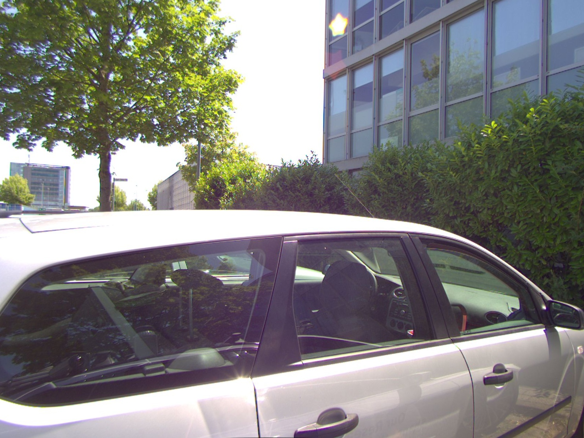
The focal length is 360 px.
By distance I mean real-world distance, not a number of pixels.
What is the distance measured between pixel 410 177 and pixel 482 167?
1.87 metres

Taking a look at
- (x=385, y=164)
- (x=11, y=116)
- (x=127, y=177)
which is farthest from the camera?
(x=127, y=177)

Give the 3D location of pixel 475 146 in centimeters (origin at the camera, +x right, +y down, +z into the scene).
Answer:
(274, -105, 554)

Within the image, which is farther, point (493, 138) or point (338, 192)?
point (338, 192)

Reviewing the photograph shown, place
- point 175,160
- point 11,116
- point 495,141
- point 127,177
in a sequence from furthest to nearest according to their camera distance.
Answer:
point 175,160
point 127,177
point 11,116
point 495,141

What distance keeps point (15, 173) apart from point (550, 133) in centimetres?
9004

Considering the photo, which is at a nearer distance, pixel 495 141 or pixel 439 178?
pixel 495 141

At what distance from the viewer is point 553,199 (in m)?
4.60

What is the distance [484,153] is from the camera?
550cm

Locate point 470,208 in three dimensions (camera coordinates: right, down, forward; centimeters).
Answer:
(270, -16, 561)

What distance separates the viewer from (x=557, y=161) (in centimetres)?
458

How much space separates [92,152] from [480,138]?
28.8ft

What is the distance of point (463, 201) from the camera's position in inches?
217

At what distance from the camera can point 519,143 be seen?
4787 mm

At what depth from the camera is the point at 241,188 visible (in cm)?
1185

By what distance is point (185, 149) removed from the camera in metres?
18.9

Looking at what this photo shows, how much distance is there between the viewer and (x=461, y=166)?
5504 millimetres

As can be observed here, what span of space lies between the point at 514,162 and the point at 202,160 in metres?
17.9

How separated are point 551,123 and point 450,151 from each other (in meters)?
1.28

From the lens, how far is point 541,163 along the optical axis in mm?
4694

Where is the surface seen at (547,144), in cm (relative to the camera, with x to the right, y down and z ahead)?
(324, -91, 476)

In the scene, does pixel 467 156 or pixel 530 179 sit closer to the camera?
pixel 530 179

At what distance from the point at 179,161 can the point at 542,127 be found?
1761cm
